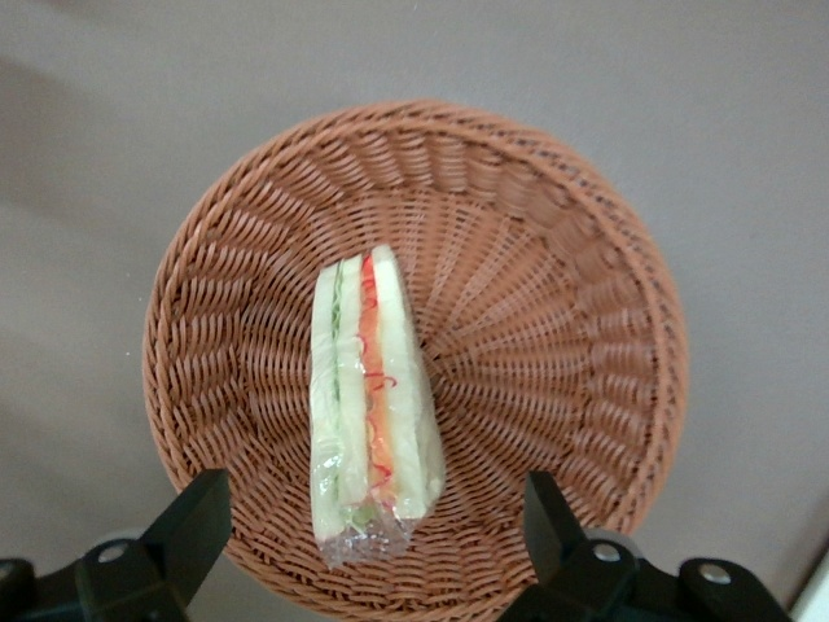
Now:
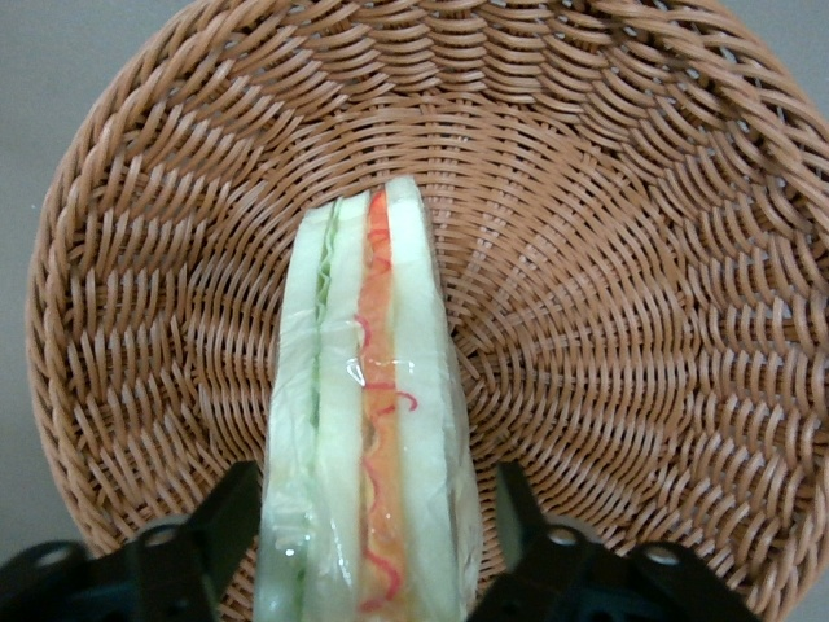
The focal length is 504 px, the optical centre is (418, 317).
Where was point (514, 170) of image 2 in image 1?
[455, 234]
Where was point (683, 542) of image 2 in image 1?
[587, 476]
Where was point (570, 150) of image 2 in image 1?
[491, 220]
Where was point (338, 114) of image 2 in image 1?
[338, 204]
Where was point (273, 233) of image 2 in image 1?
[298, 284]
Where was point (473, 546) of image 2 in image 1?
[436, 469]
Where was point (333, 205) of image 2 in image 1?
[338, 265]
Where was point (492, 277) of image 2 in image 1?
[445, 305]
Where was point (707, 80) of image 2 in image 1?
[559, 184]
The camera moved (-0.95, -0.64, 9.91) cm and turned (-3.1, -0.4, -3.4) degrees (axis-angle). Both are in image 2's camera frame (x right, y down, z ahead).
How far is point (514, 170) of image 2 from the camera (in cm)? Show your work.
Same point in image 1: (455, 234)
Lens distortion: small
With the camera's turn undone = (455, 234) rotated by (3.1, 0.4, 3.4) degrees = (465, 208)
Disparity in x = 465 - 514 = -49 px
Pixels from centre = 465 - 418 = 47 px
Depth = (focal length × move right - pixels from centre × move ahead) / disparity = (504 × (-0.95) - 47 × 9.91) / (-49) = (-478.8 - 465.77) / (-49) = -944.57 / (-49) = 19.3 cm
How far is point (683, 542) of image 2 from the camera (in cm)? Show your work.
Same point in image 1: (587, 476)
Lens distortion: small
With the camera's turn undone = (587, 476) rotated by (3.1, 0.4, 3.4) degrees = (579, 456)
Disparity in x = 579 - 683 = -104 px
Pixels from centre = 579 - 418 = 161 px
Depth = (focal length × move right - pixels from centre × move ahead) / disparity = (504 × (-0.95) - 161 × 9.91) / (-104) = (-478.8 - 1595.51) / (-104) = -2074.31 / (-104) = 19.9 cm
